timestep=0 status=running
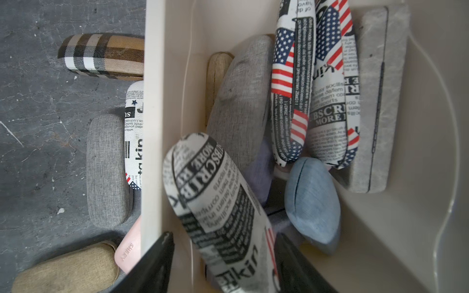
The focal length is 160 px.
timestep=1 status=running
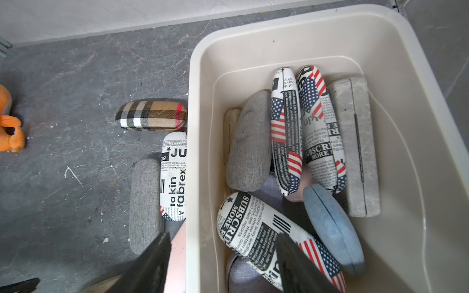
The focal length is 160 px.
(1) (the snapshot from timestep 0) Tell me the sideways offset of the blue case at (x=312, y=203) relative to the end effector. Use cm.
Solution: 7.5 right
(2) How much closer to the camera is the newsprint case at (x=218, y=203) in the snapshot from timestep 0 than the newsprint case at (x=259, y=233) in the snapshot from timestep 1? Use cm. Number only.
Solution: 9.6
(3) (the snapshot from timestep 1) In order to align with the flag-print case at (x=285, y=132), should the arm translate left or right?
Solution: right
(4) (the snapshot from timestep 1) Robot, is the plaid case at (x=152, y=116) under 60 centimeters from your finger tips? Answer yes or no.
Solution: Yes
